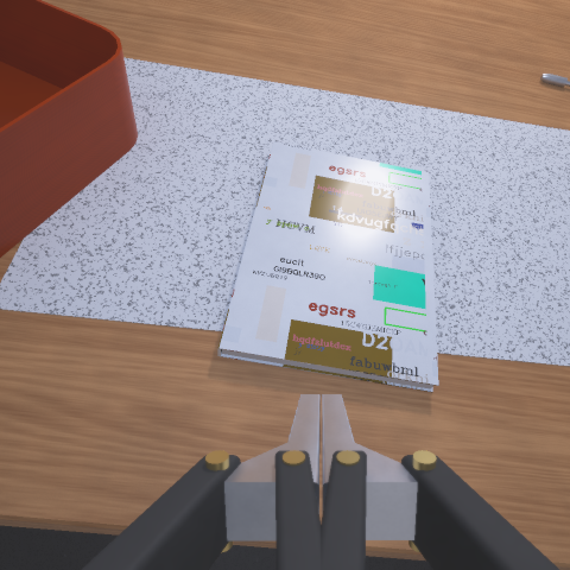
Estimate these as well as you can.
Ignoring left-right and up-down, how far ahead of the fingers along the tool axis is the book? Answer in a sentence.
The axial distance from the jaws to the book is 265 millimeters.
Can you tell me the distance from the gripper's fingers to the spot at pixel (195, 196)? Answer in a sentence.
The gap from the gripper tips to the spot at pixel (195, 196) is around 344 millimeters.
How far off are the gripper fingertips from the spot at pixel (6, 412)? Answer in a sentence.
Distance from the claw tips to the spot at pixel (6, 412) is estimated at 266 millimeters.
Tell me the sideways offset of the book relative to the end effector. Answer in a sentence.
The arm's lateral step to align the jaws with the book is 14 millimeters to the right.
